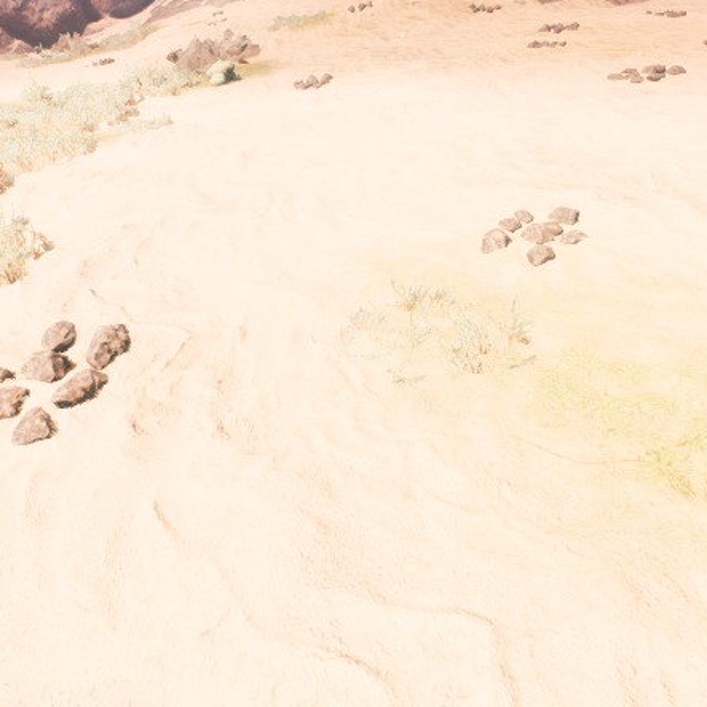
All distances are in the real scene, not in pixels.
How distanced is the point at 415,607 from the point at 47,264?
253 centimetres

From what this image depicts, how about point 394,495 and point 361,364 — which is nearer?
point 394,495

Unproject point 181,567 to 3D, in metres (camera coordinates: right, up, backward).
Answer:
(-0.40, -0.49, -1.22)

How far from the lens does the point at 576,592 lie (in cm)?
115

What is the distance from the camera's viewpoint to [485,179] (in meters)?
3.17

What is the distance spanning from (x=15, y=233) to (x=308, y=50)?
7246 millimetres

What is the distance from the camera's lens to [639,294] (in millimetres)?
2028

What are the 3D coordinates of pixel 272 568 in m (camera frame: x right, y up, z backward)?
(-0.19, -0.49, -1.24)

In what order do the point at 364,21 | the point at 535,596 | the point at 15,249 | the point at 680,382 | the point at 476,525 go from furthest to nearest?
1. the point at 364,21
2. the point at 15,249
3. the point at 680,382
4. the point at 476,525
5. the point at 535,596

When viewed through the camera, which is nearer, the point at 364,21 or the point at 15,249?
the point at 15,249

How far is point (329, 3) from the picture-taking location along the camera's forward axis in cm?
1021

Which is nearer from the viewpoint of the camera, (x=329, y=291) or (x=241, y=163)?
(x=329, y=291)

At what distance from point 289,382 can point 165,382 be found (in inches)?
17.6

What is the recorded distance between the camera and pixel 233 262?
250 centimetres

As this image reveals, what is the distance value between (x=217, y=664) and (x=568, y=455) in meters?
0.99

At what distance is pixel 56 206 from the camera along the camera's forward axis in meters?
3.39

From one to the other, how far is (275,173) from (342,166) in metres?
0.49

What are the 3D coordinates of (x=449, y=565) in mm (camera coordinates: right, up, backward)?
(213, -470, -1226)

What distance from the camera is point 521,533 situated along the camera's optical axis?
1266 mm

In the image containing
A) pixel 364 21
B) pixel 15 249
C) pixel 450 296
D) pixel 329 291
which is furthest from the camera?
pixel 364 21

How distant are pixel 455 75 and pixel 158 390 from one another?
5.82 m

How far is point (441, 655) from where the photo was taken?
3.57 ft

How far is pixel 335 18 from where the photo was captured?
9221 mm
